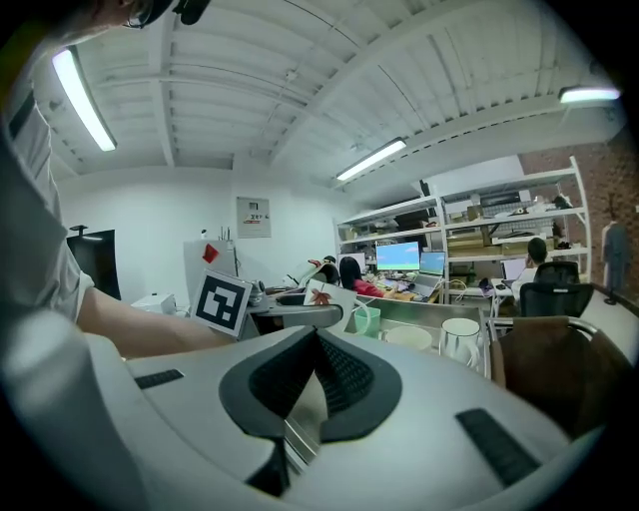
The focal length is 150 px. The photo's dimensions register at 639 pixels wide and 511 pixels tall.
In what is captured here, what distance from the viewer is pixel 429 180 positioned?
145.05 inches

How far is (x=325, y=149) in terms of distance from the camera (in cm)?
208.5

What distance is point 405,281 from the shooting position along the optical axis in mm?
1556

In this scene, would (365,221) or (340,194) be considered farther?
(340,194)

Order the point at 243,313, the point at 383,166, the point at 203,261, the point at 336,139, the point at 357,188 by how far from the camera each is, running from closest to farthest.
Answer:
the point at 243,313 < the point at 203,261 < the point at 336,139 < the point at 383,166 < the point at 357,188

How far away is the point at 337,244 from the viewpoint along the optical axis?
121.39 inches

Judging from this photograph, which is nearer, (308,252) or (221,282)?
(221,282)

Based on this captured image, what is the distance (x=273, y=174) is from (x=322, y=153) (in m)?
0.880

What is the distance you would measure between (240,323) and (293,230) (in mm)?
2258

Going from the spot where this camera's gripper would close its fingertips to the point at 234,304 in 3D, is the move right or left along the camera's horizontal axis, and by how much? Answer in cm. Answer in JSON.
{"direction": "left", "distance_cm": 8.4}

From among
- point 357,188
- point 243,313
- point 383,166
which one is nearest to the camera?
point 243,313

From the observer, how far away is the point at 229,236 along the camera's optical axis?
1779mm

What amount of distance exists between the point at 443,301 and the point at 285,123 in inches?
120.20

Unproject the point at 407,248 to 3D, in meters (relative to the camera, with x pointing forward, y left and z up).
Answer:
(1.688, -1.136, 0.084)

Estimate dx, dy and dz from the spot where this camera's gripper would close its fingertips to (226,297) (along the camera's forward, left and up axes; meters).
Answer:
(0.046, 0.094, 0.004)

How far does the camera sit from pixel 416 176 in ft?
7.239

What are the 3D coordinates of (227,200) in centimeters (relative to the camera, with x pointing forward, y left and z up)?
(192.1, 127.4, 79.0)

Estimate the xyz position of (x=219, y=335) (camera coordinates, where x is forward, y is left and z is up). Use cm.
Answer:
(16.2, 12.5, -10.5)

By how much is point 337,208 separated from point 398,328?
322.2 centimetres

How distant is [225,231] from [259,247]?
0.535m

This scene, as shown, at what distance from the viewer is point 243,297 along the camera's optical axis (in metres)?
0.157

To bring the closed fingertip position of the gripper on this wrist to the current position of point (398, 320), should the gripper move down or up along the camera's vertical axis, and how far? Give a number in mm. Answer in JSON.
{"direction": "down", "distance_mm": 165}

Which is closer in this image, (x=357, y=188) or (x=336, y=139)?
(x=336, y=139)

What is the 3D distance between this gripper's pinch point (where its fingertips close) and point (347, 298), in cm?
10.5

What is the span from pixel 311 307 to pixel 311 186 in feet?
9.910

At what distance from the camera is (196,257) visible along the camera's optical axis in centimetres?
125.8

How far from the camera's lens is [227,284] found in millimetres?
156
